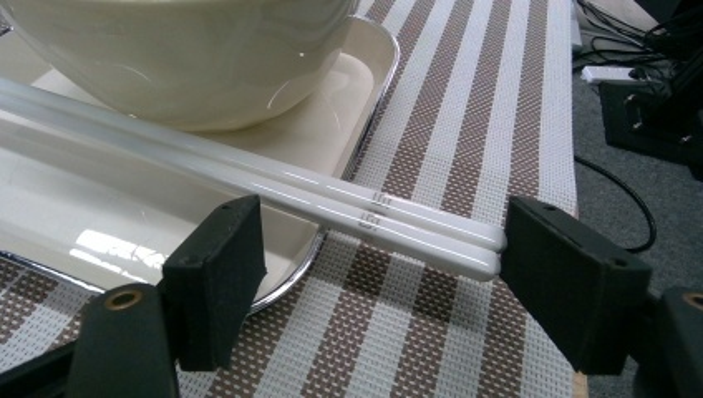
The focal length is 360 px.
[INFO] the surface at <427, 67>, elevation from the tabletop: 0.0 centimetres
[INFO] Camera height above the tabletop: 10.8 centimetres
